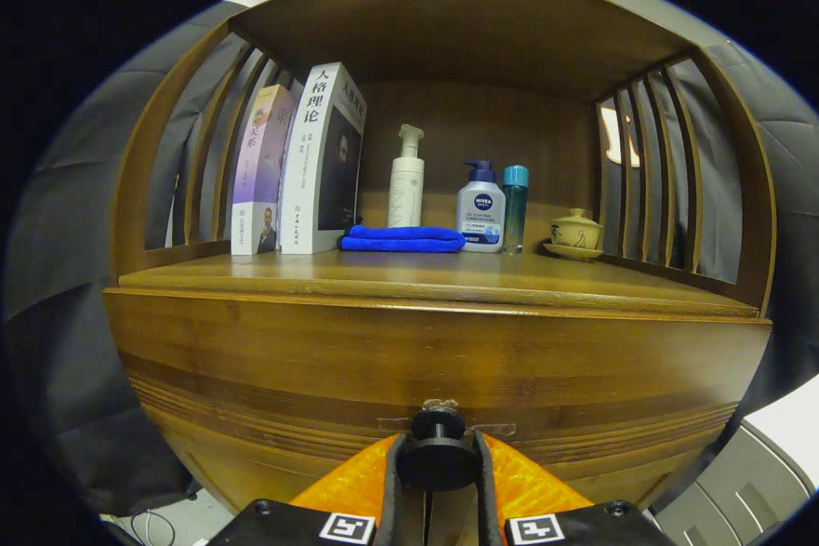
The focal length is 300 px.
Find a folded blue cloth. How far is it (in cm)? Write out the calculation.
Location: (402, 240)
Opposite edges: (342, 238), (464, 240)
Size in the image = sqrt((464 - 342)^2 + (240 - 238)^2) = 122 px
Physical size: about 13.1 cm
Depth = focal length * physical size / size in the image = 300 * 13.1 / 122 = 32.2 cm
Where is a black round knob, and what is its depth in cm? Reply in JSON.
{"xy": [438, 451], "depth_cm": 11.9}
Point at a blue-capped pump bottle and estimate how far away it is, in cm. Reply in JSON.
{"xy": [481, 206], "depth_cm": 34.8}
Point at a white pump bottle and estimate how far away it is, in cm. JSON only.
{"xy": [406, 177], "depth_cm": 34.0}
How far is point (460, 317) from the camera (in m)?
0.141
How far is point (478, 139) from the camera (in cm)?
43.0
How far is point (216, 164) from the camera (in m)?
0.226
